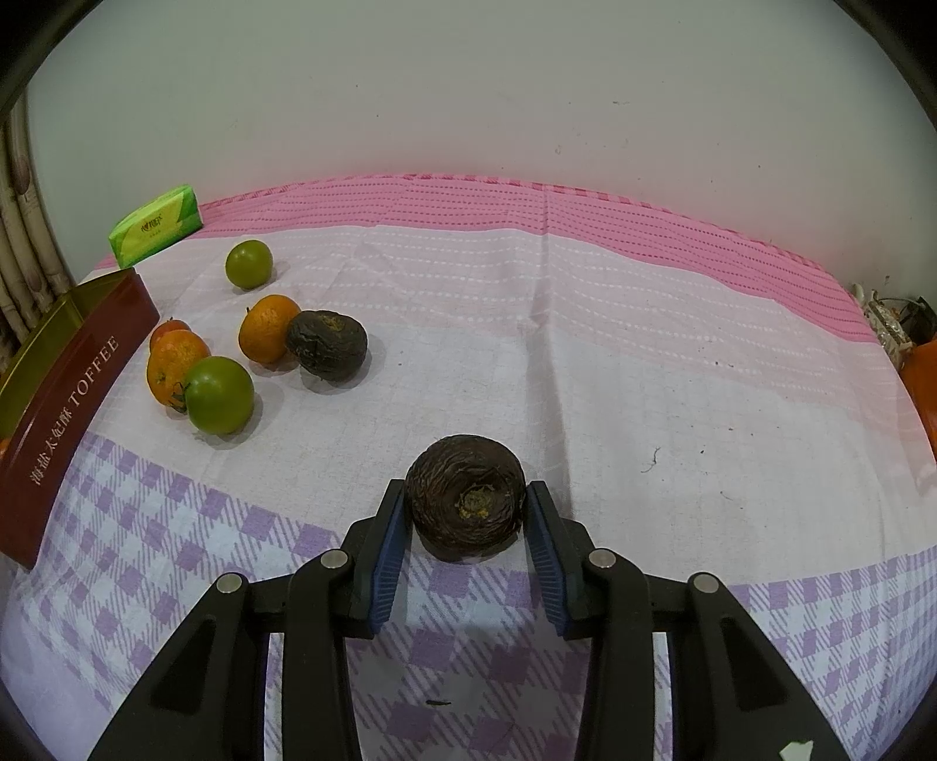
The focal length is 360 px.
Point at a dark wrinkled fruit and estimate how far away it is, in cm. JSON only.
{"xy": [463, 490], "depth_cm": 10.5}
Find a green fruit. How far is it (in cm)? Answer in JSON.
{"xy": [219, 387], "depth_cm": 12.3}
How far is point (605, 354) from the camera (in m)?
0.173
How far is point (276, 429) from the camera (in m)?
0.143
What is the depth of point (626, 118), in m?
0.273
